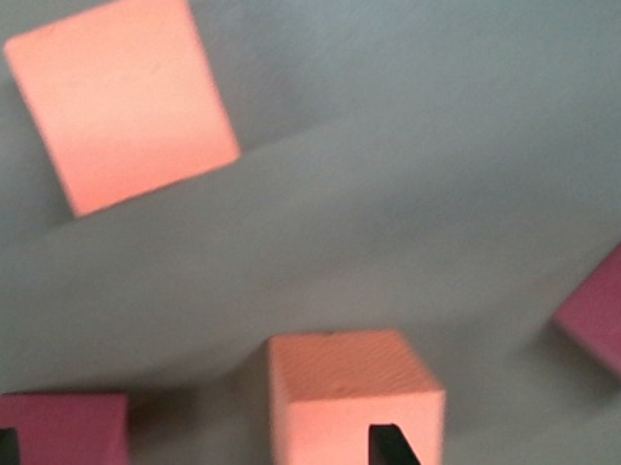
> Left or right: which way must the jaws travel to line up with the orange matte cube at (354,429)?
Right
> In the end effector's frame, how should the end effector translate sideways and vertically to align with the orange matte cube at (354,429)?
0.056 metres right, then 0.027 metres down
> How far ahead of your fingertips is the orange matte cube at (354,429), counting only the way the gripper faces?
~0.056 metres
